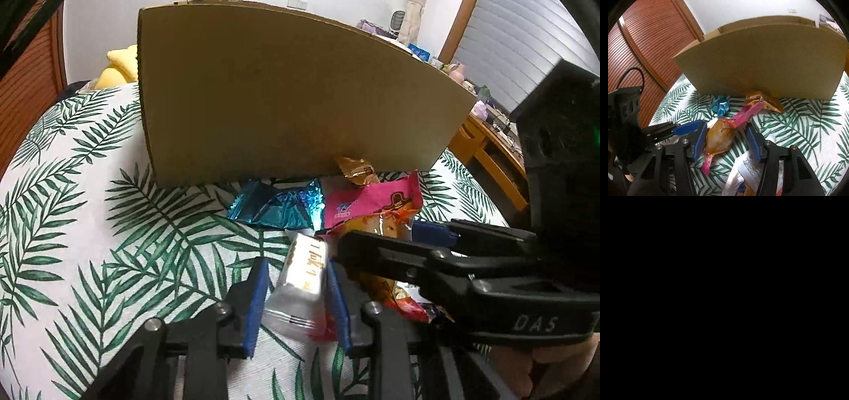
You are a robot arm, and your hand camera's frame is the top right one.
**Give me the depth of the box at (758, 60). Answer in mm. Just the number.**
103

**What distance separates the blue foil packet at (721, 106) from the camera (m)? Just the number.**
0.156

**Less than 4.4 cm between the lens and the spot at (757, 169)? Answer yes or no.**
no

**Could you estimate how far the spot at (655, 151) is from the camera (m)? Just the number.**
0.055

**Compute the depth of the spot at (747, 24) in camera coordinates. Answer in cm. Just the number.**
22.5

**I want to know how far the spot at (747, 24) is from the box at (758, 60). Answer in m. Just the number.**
0.237

